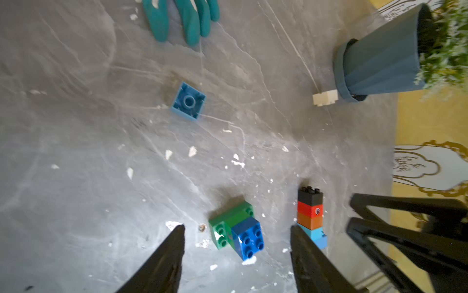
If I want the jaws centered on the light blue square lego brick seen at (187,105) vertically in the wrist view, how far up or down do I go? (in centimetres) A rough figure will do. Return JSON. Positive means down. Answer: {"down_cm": -4}
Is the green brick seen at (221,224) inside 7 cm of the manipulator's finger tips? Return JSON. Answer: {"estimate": false}
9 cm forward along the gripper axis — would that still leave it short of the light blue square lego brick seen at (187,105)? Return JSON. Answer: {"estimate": true}
